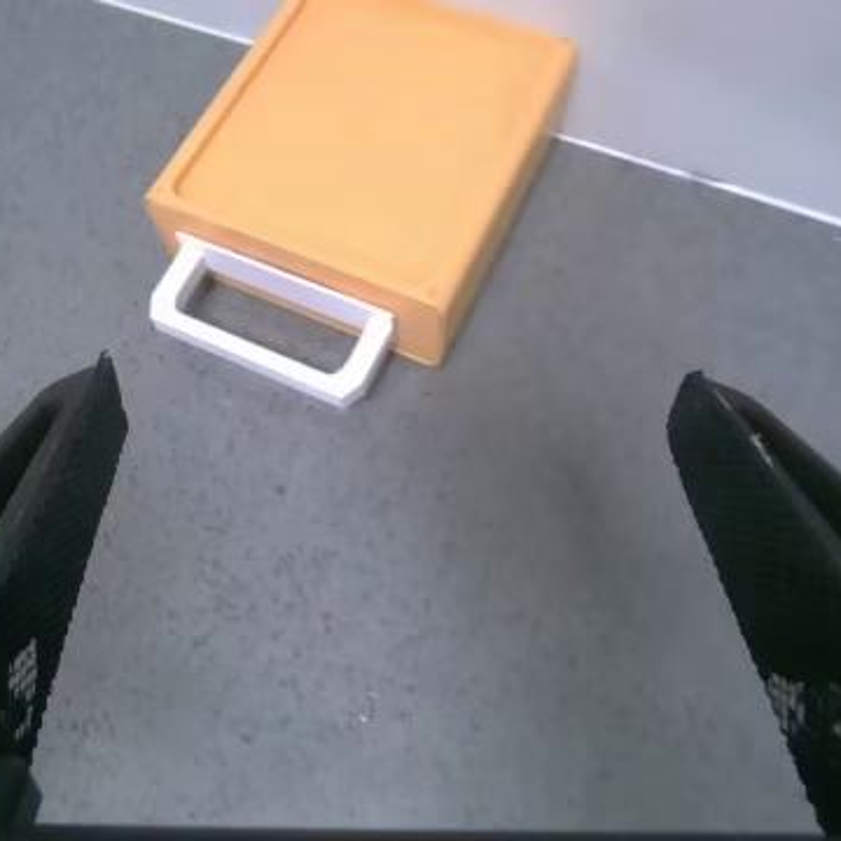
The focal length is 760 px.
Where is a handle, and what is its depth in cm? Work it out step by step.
Pixel: (339, 386)
Endpoints: (252, 368), (291, 273)
Apparent size = √((291 − 252)² + (368 − 273)²) = 103 px
Actual size ≈ 6.3 cm
Distance = focal length × actual size ÷ apparent size = 760 × 6.3 ÷ 103 = 46.5 cm
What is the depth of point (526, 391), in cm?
46.8
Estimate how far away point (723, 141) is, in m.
0.484
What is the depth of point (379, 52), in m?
0.488
